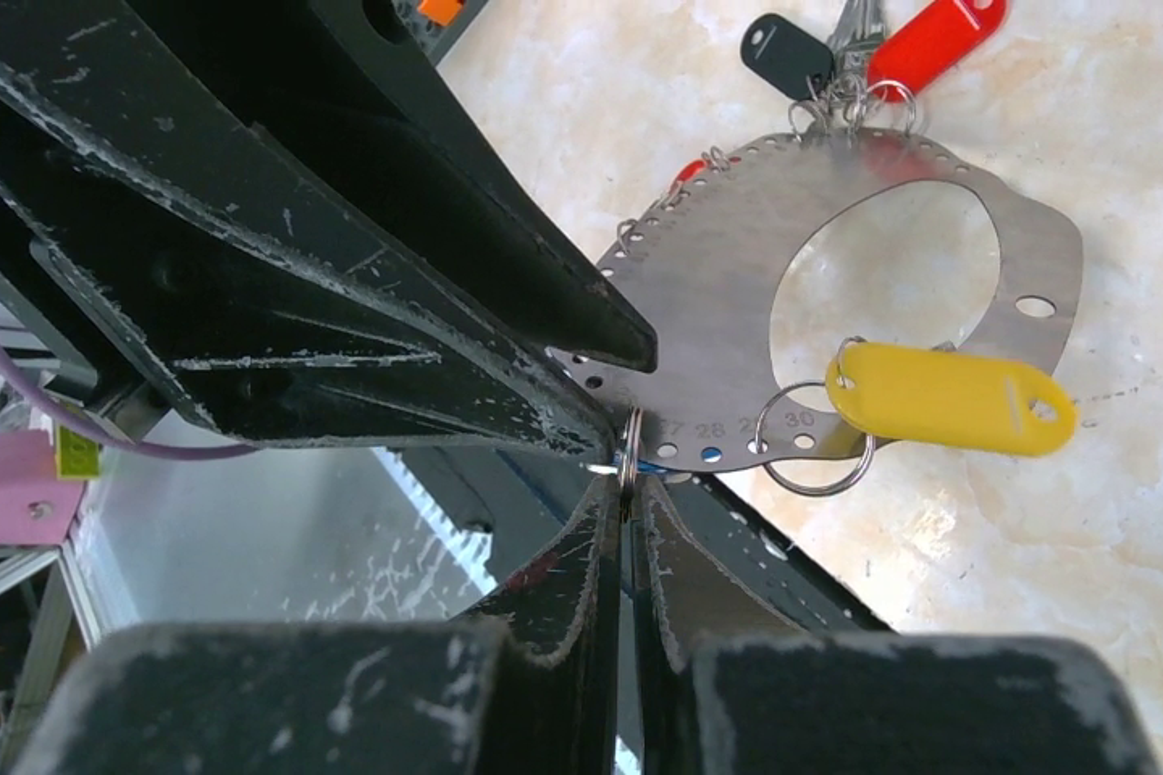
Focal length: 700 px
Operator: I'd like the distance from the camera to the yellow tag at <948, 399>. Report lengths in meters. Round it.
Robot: 0.13
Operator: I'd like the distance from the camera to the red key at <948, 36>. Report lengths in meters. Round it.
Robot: 0.23
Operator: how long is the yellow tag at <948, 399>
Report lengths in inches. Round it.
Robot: 2
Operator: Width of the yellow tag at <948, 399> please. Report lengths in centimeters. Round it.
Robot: 2
